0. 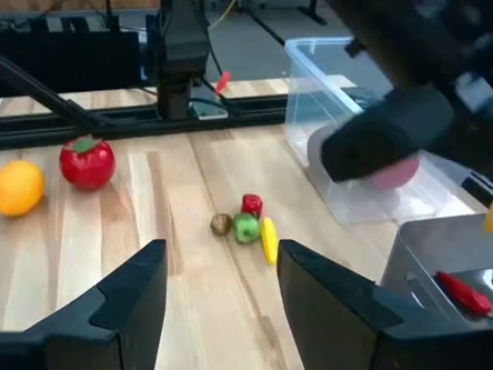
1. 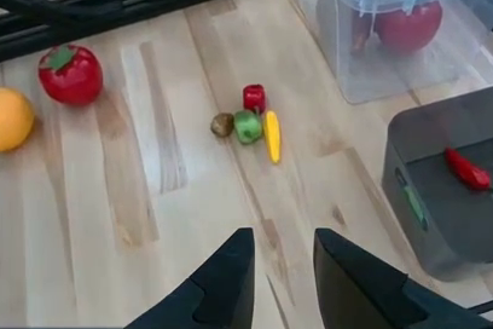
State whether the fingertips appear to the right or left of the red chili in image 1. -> left
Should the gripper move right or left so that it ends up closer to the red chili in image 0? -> right
